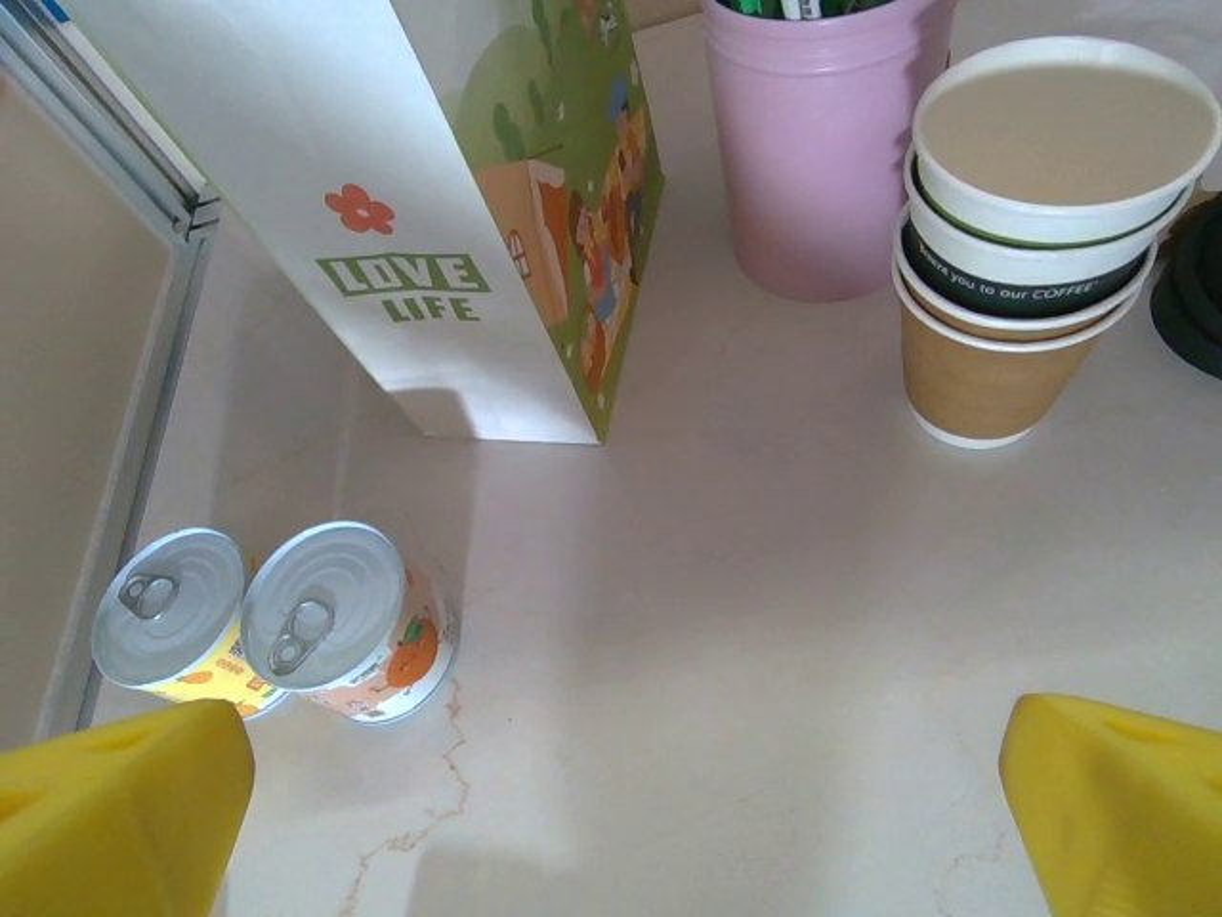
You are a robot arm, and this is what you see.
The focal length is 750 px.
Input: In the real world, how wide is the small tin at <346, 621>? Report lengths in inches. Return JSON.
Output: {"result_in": 3.7}
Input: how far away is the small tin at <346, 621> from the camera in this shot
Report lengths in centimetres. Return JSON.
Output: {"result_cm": 30.9}
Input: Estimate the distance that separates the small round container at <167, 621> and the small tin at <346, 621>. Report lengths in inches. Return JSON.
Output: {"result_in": 3.5}
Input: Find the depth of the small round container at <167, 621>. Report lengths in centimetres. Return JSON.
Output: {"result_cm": 32.8}
